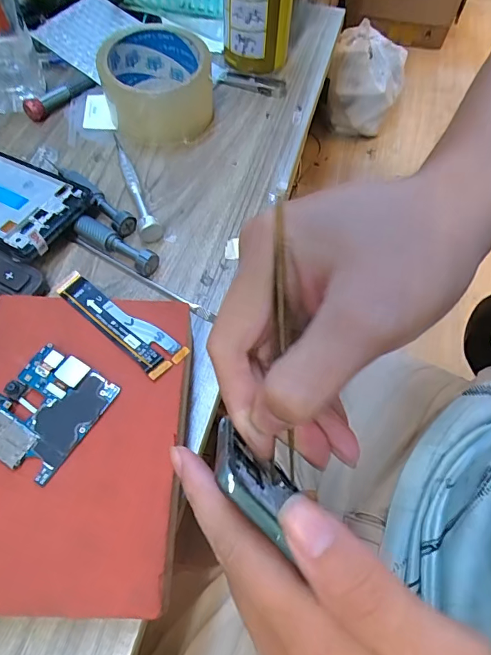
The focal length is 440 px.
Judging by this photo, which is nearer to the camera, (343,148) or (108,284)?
(108,284)

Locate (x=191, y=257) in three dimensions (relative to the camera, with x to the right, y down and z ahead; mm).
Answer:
(-41, -53, 333)

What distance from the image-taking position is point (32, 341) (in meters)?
0.244

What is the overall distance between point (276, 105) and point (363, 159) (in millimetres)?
1193

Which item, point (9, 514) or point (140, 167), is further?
point (140, 167)

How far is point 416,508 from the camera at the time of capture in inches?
13.61

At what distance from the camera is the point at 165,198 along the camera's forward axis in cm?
36.4

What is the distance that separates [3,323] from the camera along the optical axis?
0.252m

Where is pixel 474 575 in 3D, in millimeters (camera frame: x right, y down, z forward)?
(147, 159, 283)

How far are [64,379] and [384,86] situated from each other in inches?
62.08

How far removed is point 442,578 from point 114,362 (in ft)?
0.874

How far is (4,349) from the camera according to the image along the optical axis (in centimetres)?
24.2

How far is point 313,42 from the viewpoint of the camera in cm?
50.8

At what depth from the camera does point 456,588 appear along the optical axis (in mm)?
288

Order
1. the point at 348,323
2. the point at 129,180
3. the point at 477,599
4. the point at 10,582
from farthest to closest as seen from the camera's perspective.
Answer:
the point at 129,180 > the point at 477,599 > the point at 10,582 > the point at 348,323

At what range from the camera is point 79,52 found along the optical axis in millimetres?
424

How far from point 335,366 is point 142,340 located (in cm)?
13.4

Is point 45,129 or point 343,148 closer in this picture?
point 45,129

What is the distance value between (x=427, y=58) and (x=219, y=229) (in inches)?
67.93

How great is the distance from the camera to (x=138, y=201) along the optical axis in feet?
1.143

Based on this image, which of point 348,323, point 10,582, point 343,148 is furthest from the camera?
point 343,148

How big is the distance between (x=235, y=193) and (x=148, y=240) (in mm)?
86

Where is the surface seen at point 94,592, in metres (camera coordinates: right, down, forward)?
(-0.065, 0.113, 0.187)
